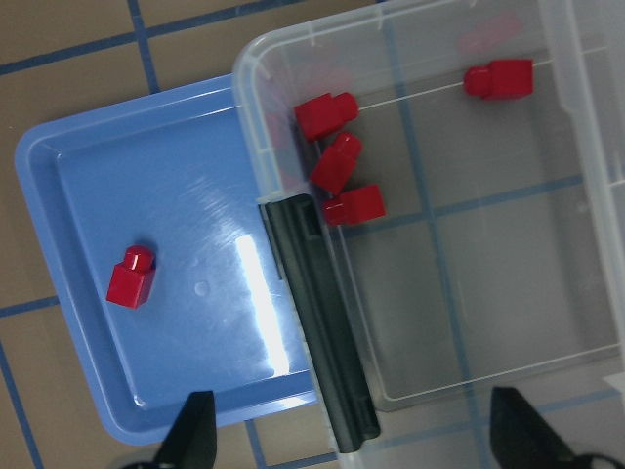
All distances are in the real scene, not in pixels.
* **line length pixel <397, 366> to pixel <496, 207>:** 0.194m
* **proximity winner pixel <450, 72> vs pixel <418, 16>:** pixel <418, 16>
* **sensor-to-pixel <37, 282> distance:** 0.471m
* **pixel <496, 207> observed depth:** 0.460m
* **pixel <397, 366> distance to camera:** 0.479m
* **viewer distance to pixel <411, 366>:** 0.479m
* **pixel <376, 293> depth value:** 0.469m
